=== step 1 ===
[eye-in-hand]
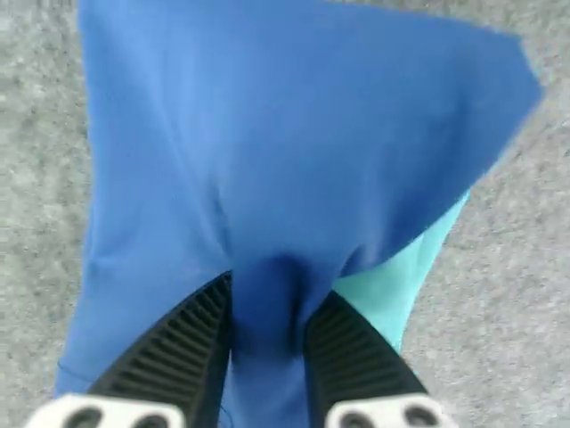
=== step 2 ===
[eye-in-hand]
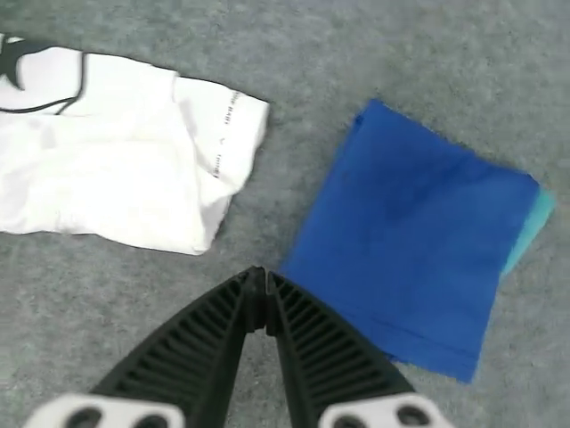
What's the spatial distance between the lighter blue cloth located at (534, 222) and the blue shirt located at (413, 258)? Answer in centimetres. distance from the lighter blue cloth located at (534, 222) to the blue shirt located at (413, 258) is roughly 10.6 cm
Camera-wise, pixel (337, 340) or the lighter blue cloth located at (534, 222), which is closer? Of pixel (337, 340) and the lighter blue cloth located at (534, 222), the one in front from the camera's view is pixel (337, 340).
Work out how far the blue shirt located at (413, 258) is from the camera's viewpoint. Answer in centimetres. The distance from the camera to the blue shirt located at (413, 258) comes out to 28.0 cm.
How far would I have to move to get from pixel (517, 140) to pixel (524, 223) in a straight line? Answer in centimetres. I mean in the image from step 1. As the crow flies, pixel (517, 140) to pixel (524, 223) is 4.5 cm.
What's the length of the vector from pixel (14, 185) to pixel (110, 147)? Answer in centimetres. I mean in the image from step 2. The segment joining pixel (14, 185) and pixel (110, 147) has a length of 6.6 cm.
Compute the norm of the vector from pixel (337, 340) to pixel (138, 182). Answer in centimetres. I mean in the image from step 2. The estimated distance from pixel (138, 182) to pixel (337, 340) is 20.3 cm.
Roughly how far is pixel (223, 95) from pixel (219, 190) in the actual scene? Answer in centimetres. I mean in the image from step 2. The straight-line distance between pixel (223, 95) and pixel (219, 190) is 6.7 cm.
